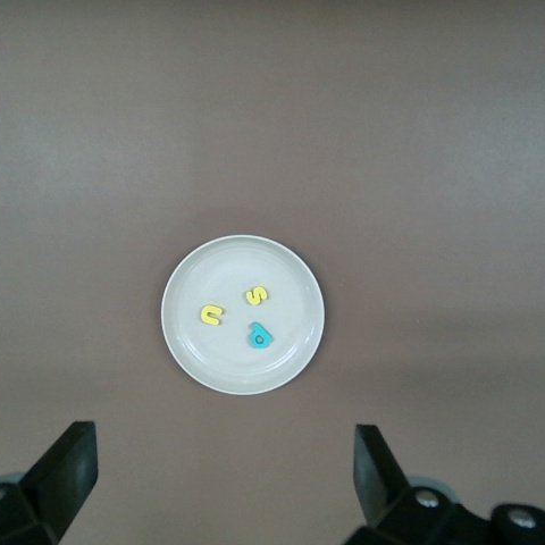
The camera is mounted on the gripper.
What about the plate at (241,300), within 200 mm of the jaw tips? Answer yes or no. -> no
